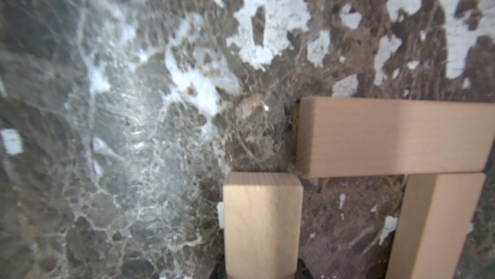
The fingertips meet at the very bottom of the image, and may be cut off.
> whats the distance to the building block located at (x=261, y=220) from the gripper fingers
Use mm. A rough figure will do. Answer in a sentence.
From the end effector fingertips to the building block it is 35 mm.
